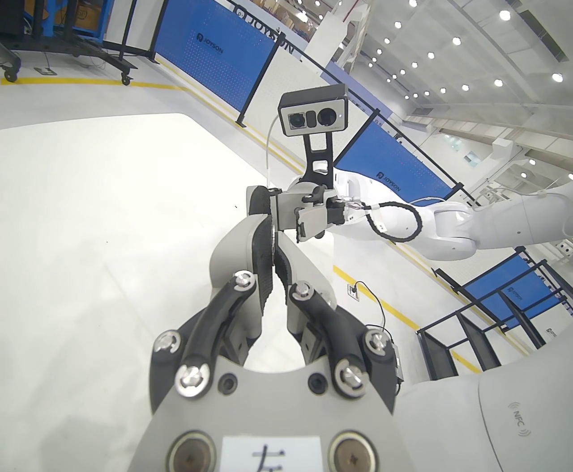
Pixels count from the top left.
Please report the distance between the lens and the point at (405, 170).
=> 297 centimetres
What's the depth of the point at (258, 29) in this frame?
=> 239 centimetres
How far is the point at (403, 70) away from the point at (190, 210)?
=> 760 centimetres
Can you tell if the point at (190, 210) is closer to the camera than the point at (465, 143)?
=> Yep
How far from the camera would you say the point at (473, 345) is?
=> 158 centimetres
